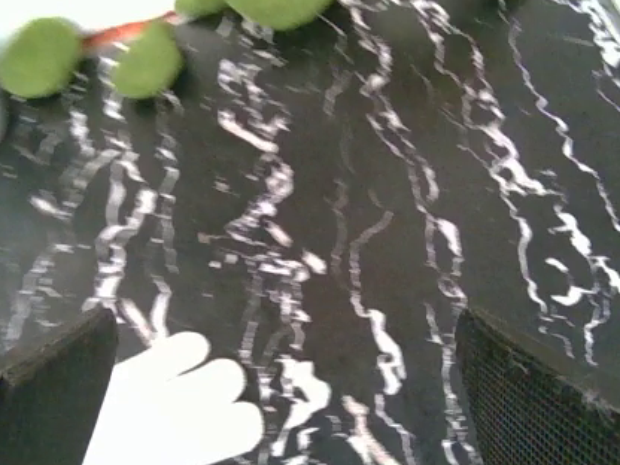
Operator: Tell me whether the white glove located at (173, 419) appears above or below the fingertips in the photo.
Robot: Below.
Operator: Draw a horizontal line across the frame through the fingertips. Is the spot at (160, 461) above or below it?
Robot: Below.
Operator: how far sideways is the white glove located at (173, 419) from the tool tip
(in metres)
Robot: 0.072 metres left.
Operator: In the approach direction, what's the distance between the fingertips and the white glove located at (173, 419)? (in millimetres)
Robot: 67 millimetres.
